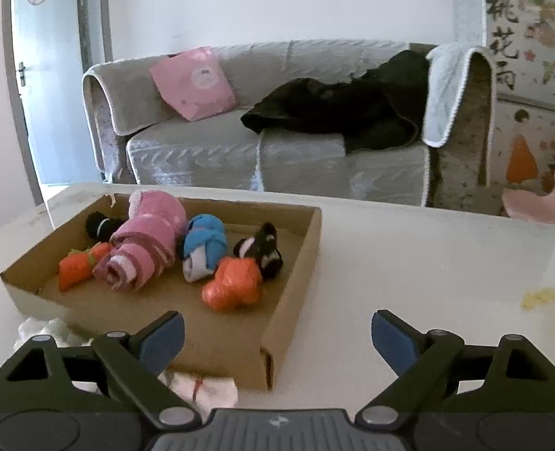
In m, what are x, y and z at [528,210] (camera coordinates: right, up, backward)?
(0.877, 0.059, -0.967)

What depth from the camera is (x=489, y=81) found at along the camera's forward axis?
2.742ft

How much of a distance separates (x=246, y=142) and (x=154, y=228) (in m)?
0.901

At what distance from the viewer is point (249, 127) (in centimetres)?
122.0

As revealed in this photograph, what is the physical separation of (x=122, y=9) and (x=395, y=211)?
2.049 meters

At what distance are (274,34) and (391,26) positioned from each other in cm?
59.2

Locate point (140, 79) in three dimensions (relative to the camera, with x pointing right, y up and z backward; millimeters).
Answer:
(-611, 654, -1350)

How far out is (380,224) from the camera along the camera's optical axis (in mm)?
451

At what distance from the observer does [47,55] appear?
1708 mm

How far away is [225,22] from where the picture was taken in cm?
158.9

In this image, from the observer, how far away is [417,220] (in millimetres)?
455

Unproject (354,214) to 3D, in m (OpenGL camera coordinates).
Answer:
(0.108, 0.015, -0.477)

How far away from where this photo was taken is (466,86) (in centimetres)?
86.4

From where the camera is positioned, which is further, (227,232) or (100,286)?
(227,232)

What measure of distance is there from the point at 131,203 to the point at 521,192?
51.77 inches

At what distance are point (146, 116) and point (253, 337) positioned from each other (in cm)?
138.9

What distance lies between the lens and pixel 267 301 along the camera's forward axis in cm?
31.9

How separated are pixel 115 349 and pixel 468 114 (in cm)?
111.6

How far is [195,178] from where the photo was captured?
1.277 metres

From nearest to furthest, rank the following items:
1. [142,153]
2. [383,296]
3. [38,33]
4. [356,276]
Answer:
[383,296]
[356,276]
[142,153]
[38,33]

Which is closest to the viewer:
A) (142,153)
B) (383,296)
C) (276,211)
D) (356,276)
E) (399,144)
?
(383,296)

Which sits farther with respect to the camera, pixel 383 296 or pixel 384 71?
pixel 384 71

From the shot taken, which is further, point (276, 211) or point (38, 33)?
point (38, 33)
